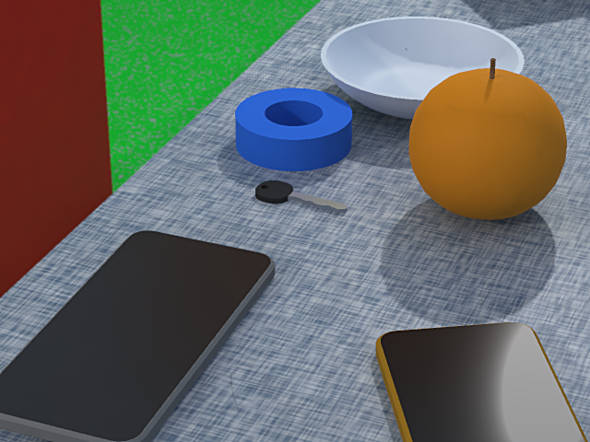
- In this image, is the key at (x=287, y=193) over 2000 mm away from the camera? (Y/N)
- N
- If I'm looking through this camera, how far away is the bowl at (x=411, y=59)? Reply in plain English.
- Looks like 969 mm.
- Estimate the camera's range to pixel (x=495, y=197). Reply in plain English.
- Maybe 783 mm.
